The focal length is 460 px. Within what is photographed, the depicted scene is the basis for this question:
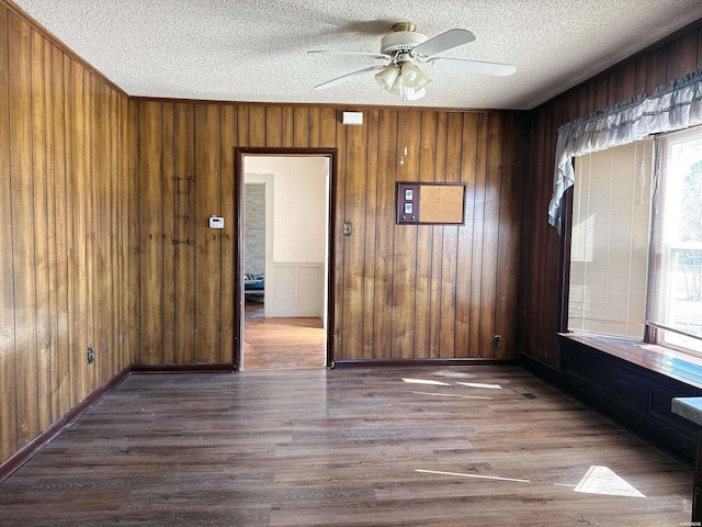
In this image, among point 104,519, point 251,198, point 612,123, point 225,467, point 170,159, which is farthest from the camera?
point 251,198

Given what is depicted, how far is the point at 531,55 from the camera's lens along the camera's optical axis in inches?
124

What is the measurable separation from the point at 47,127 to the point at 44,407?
5.66ft

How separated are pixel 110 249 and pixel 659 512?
4.09m

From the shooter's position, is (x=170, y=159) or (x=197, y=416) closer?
(x=197, y=416)

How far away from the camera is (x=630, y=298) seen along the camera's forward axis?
347 cm

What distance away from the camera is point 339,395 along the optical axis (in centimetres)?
381

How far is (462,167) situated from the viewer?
4590mm

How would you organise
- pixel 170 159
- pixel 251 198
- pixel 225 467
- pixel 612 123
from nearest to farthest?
1. pixel 225 467
2. pixel 612 123
3. pixel 170 159
4. pixel 251 198

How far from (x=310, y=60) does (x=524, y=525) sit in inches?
122

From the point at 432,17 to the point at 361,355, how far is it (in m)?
3.08

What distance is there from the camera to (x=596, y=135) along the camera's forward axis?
343 centimetres

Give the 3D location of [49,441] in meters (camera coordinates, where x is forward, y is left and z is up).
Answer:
(2.87, 1.87, -1.11)

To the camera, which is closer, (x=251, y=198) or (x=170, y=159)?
(x=170, y=159)

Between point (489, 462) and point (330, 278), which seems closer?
point (489, 462)

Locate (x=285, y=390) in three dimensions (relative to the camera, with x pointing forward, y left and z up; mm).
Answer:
(3926, 555, -1078)

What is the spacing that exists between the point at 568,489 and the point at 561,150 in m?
2.66

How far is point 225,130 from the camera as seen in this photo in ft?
14.3

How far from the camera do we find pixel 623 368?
10.5 ft

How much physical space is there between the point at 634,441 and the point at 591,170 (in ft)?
6.72

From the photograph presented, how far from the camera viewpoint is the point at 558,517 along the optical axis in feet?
7.18

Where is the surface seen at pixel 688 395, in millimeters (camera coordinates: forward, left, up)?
(2625, -1920, -752)

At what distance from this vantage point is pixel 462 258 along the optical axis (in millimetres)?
4648
